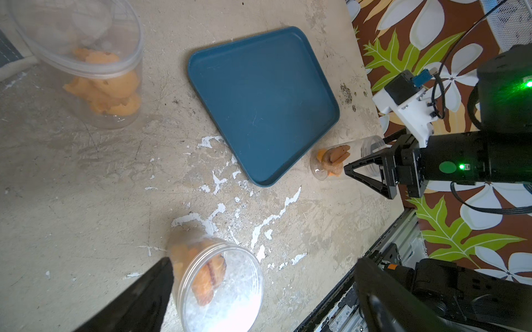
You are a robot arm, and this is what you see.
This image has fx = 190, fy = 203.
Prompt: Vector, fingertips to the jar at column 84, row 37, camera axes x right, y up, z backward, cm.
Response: (-11.6, 12.6, -2.3)

